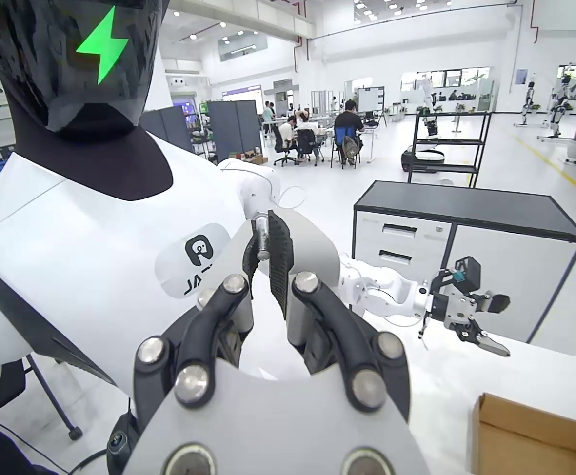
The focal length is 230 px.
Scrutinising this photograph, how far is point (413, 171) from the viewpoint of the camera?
3698 millimetres

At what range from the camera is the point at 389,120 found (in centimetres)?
565.5

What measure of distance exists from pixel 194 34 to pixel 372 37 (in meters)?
4.438

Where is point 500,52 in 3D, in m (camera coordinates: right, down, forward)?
(4.562, -3.946, 4.424)

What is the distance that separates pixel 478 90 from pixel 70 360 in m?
7.418

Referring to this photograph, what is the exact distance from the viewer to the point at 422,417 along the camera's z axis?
0.508m

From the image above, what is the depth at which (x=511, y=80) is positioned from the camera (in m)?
4.517

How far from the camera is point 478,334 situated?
1.423ft

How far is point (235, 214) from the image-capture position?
0.335 m

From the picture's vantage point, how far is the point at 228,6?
4.367 meters

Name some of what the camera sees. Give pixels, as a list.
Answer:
- bolt [262, 237]

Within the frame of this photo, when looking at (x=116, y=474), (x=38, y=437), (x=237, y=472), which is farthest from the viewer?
(x=38, y=437)

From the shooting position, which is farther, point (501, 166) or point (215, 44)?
point (215, 44)

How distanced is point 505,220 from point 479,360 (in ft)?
1.608

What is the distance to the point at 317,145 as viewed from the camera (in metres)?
5.016

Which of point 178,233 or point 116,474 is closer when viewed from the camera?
point 178,233

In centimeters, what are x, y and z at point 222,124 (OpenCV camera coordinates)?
(-115.5, -192.7, 386.5)

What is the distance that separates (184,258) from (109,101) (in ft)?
0.590
